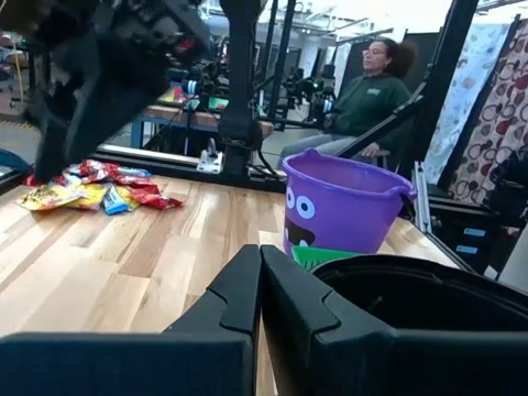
Distance between end-effector fingertips and the purple bucket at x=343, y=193, in cm? Digits only.
Answer:
29.3
